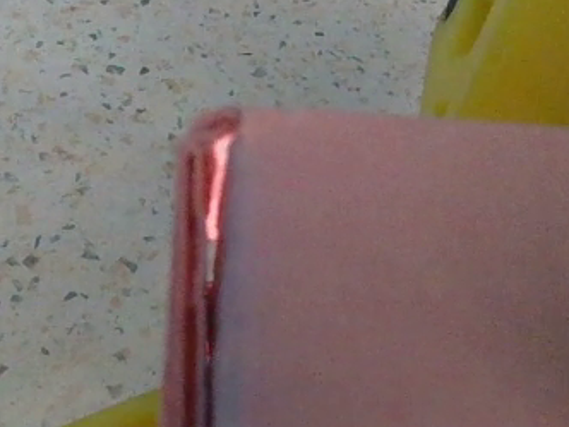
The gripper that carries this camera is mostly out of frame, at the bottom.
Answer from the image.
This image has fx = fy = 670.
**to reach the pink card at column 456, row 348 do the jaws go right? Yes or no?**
Yes.

